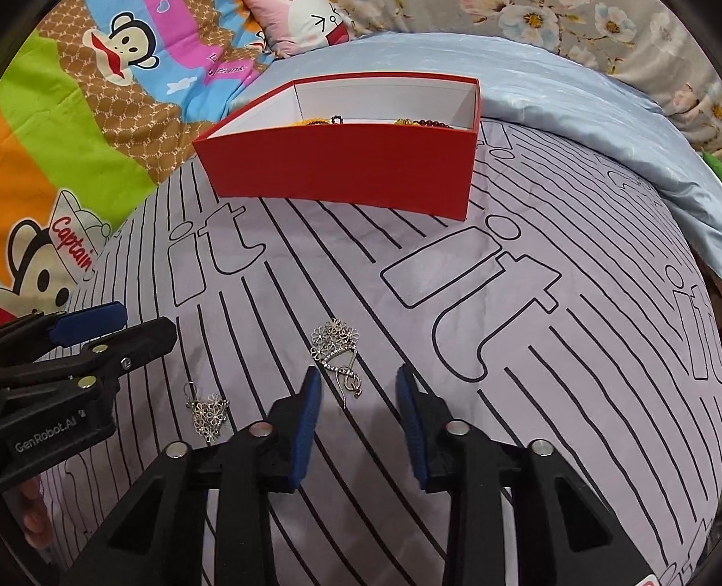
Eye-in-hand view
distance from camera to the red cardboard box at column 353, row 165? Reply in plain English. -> In this image, the depth of the red cardboard box at column 353, row 165 is roughly 17.4 centimetres.
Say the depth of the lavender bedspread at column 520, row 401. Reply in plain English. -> The distance from the camera to the lavender bedspread at column 520, row 401 is 11.3 centimetres.
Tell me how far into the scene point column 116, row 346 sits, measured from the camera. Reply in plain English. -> The z-distance from the camera to point column 116, row 346 is 8.3 centimetres.
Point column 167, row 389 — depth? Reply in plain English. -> The distance from the camera to point column 167, row 389 comes out to 13.7 centimetres.
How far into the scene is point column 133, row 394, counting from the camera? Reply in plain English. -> The camera sees point column 133, row 394 at a depth of 13.6 centimetres.
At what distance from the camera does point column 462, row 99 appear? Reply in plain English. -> The range from the camera to point column 462, row 99 is 24.6 centimetres.
